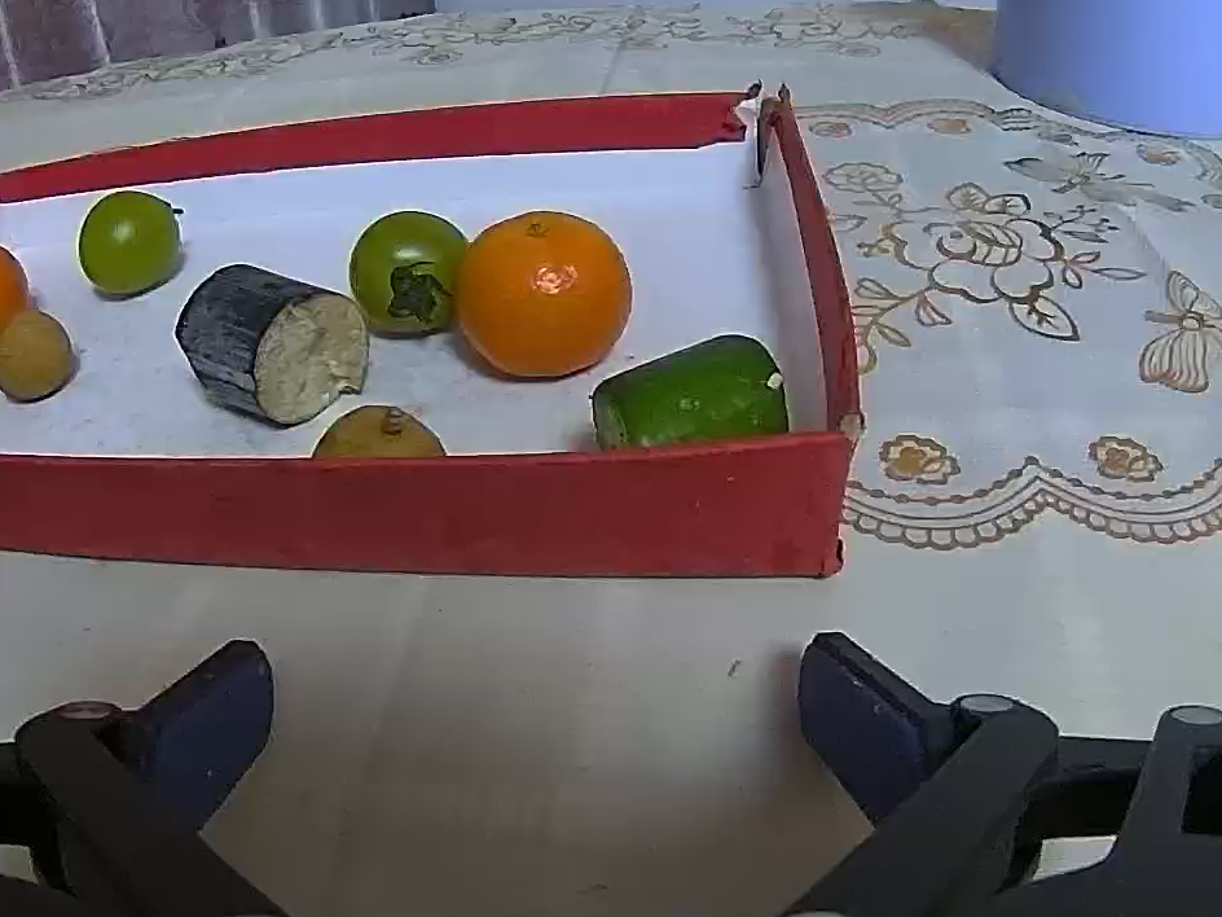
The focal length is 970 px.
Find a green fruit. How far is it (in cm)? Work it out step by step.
Position in the image: (405, 259)
Edges: (394, 332), (415, 211)
Size in the image = √((415 - 394)² + (332 - 211)²) = 123 px
True size ≈ 3.3 cm
Depth = focal length × true size / size in the image = 970 × 3.3 / 123 = 26.0 cm
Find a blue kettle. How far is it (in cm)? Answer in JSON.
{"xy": [1146, 1], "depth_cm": 34.2}
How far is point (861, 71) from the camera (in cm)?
43.9
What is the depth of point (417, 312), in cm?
24.7
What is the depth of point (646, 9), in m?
0.590
